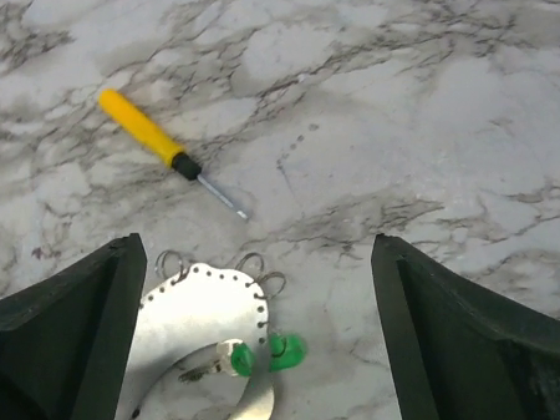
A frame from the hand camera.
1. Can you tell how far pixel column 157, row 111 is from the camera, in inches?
14.2 inches
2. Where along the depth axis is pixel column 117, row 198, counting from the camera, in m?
0.358 metres
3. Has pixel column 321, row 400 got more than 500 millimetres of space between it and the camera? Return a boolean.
False
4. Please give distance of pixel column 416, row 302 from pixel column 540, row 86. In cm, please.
26.9 centimetres
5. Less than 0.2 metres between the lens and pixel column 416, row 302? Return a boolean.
True
